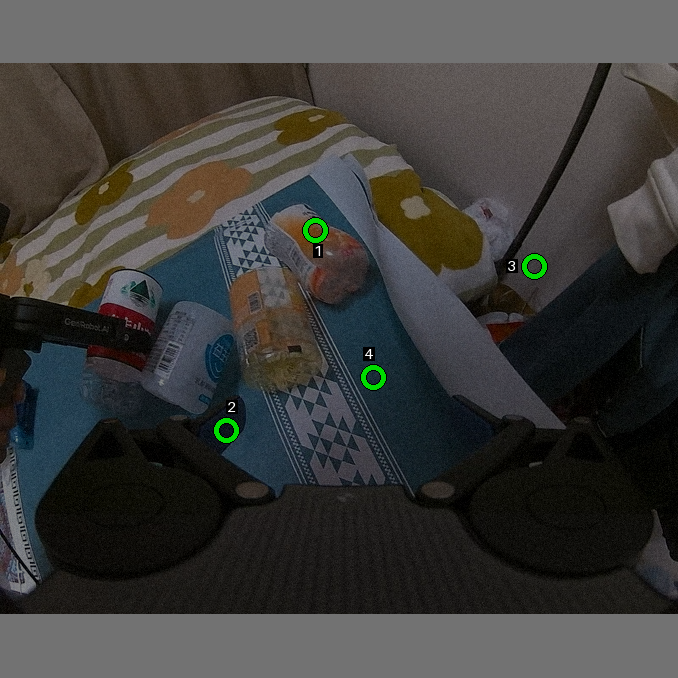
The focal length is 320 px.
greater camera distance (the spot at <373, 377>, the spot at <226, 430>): the spot at <373, 377>
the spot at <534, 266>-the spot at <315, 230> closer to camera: the spot at <315, 230>
